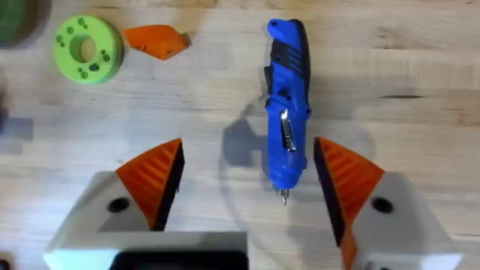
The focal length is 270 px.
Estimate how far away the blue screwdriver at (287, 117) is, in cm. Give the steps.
Real span ≈ 22.1 cm
Edges: (286, 20), (289, 195)
Apparent span = sqrt((289 - 286)^2 + (195 - 20)^2) = 175 px
Depth = focal length * real span / apparent span = 270 * 22.1 / 175 = 34.1 cm
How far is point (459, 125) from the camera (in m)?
0.342
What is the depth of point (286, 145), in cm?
32.1
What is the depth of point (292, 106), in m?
0.320
